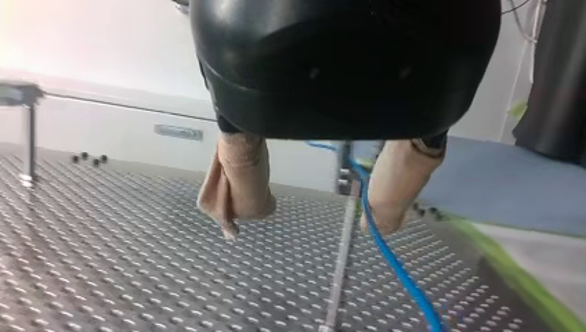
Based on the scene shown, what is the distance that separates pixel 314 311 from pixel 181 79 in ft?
3.655

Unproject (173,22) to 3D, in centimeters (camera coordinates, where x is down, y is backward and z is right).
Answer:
(-47.0, -126.8, -37.4)

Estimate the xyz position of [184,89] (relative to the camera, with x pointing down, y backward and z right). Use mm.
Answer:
(-277, -1300, -350)

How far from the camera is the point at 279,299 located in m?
0.337

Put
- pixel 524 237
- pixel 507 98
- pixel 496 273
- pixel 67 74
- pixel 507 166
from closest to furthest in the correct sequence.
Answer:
pixel 496 273 < pixel 524 237 < pixel 507 166 < pixel 67 74 < pixel 507 98

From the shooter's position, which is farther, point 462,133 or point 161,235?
point 462,133

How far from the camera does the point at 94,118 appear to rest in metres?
1.062

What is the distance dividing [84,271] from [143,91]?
40.19 inches

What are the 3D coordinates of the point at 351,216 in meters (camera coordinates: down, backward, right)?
(0.025, -0.283, 0.036)

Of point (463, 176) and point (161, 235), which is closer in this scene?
point (161, 235)

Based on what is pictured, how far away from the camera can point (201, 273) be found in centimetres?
35.7

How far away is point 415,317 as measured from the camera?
0.343 meters

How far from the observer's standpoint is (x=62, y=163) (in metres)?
0.598

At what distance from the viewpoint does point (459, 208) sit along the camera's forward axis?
76.3 cm

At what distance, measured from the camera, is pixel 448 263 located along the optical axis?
470 mm

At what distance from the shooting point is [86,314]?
277 mm

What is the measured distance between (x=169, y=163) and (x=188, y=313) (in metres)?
0.844

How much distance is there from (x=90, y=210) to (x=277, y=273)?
21.9 cm

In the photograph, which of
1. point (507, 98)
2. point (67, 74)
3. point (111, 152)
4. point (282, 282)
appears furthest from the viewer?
point (507, 98)

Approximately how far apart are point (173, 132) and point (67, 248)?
0.762m

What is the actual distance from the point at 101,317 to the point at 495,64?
1.375 metres

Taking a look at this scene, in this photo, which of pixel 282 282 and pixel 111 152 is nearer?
pixel 282 282

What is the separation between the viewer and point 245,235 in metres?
0.454
